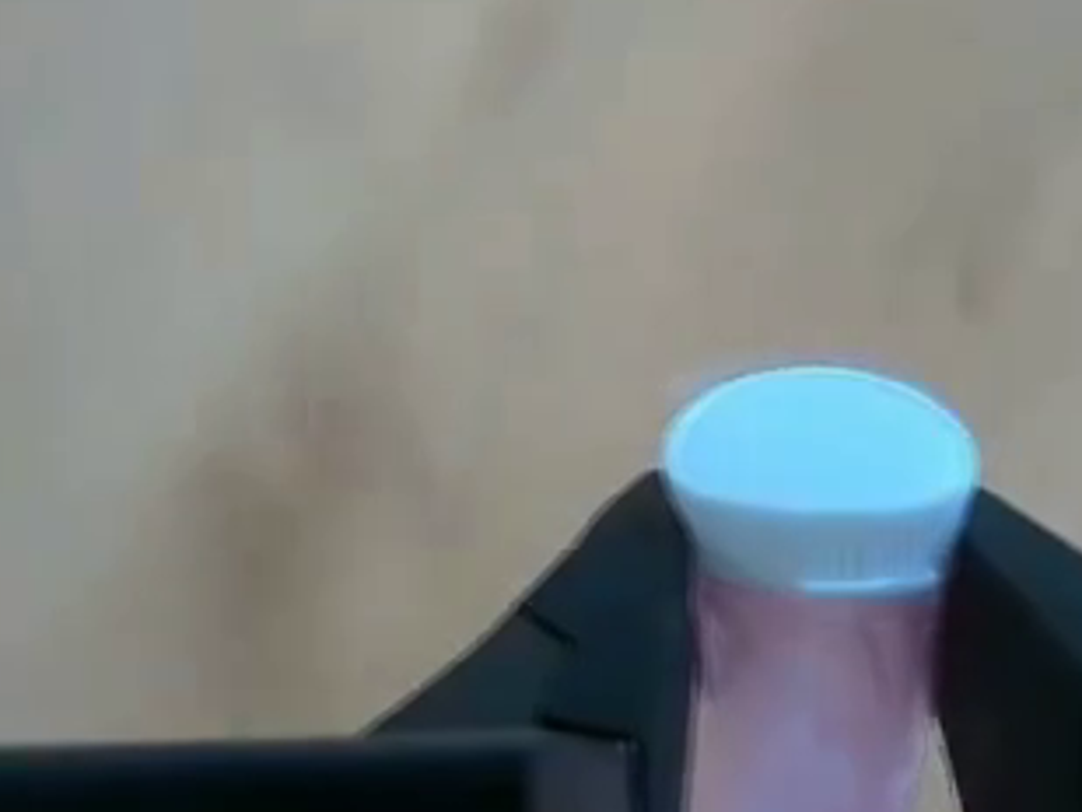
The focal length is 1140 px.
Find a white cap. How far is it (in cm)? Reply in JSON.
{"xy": [814, 467], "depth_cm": 9.5}
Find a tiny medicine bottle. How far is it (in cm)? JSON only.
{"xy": [814, 582], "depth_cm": 9.1}
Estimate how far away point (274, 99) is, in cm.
18.1
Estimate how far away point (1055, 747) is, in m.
0.072
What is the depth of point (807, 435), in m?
0.098
